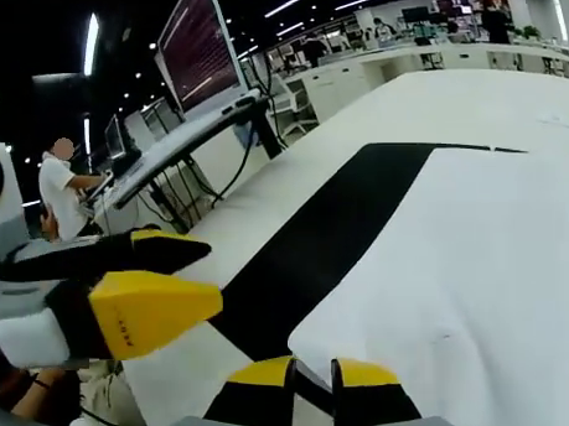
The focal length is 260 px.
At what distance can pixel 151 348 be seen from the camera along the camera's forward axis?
77 mm

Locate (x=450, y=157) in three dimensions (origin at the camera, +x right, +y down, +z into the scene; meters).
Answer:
(0.185, -0.069, 0.250)

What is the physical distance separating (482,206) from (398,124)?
0.269 metres

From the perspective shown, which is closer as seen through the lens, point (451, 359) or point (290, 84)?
point (451, 359)

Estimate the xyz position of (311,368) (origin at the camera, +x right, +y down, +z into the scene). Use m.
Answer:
(0.015, 0.091, 0.134)

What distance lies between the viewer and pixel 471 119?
0.317 metres

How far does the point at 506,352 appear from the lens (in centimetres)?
8.0

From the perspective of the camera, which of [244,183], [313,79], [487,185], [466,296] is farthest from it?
[313,79]

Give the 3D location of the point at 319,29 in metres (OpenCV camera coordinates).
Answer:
(0.629, -4.048, 4.639)

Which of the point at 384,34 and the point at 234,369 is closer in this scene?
the point at 234,369

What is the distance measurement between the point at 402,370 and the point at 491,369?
4.9cm

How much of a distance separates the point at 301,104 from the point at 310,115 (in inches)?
7.65

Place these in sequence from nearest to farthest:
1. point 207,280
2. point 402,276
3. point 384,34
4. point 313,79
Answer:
1. point 402,276
2. point 207,280
3. point 313,79
4. point 384,34

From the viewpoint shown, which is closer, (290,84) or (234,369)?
(234,369)

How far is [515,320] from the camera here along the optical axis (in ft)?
0.295

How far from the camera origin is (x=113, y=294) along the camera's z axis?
70mm

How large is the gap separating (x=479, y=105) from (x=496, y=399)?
483 mm

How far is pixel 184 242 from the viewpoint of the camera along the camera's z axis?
133mm

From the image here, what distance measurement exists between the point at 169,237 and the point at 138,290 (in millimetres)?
59

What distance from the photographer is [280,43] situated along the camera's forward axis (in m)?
4.966

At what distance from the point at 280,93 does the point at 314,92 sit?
0.540 metres

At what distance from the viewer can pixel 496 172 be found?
19.2 cm

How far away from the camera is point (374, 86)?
2.289 metres
